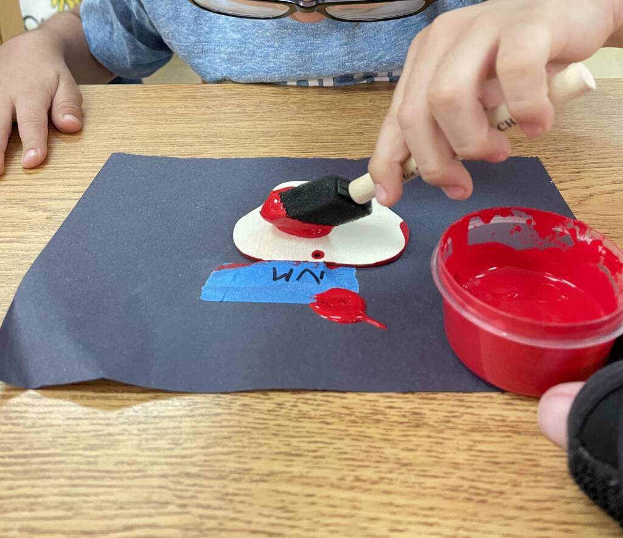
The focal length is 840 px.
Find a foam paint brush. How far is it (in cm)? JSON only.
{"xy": [361, 190], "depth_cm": 37.8}
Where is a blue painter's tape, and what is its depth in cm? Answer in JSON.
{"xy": [276, 282], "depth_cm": 37.6}
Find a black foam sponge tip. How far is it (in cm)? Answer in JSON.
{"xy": [323, 202], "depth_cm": 38.5}
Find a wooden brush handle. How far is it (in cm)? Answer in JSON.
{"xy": [497, 120], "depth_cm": 33.1}
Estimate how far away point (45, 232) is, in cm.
40.8
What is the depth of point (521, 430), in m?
0.312
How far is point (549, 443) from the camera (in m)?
0.306
